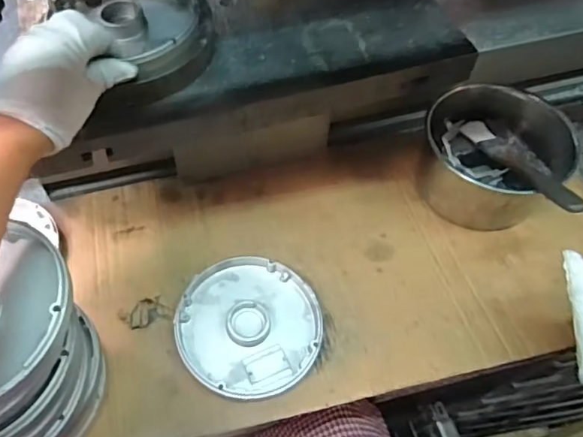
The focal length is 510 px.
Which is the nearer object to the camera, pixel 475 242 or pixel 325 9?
pixel 325 9

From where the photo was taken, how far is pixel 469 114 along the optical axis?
59.9 centimetres

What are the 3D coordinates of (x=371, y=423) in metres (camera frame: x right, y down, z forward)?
(0.093, 0.243, 0.628)

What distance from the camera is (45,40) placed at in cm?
35.0

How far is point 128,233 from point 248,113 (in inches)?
8.50

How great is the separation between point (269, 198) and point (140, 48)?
0.761 ft

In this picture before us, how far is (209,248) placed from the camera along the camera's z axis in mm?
559

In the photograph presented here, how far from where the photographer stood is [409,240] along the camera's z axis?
0.58 metres

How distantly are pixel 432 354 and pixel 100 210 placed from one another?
0.39m

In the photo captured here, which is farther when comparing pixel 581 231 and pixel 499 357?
pixel 581 231

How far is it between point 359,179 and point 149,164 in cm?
25.1

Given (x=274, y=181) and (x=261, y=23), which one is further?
(x=274, y=181)

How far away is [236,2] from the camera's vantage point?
0.53 meters

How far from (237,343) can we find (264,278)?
74 mm

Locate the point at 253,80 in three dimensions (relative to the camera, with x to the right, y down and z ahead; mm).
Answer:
(-35, -127, 462)

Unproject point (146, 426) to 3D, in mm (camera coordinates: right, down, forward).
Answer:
(-133, 190, 458)

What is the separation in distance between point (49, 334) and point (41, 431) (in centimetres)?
8.4

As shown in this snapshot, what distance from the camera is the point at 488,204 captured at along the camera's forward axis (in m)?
0.56

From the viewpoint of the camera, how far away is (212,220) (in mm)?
579

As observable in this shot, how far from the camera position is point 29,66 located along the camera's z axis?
0.34 m

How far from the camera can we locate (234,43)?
48.9 centimetres
